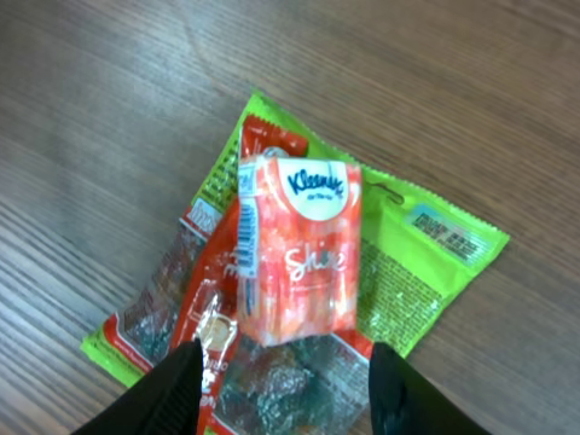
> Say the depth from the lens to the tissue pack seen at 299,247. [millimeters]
Around 153 mm.
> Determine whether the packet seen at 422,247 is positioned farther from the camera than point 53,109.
Nope.
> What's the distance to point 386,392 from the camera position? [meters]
Around 0.08 m.
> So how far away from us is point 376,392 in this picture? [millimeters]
Around 86 mm.
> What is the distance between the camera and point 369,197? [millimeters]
Around 194 mm.
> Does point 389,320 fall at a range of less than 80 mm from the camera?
Nope.
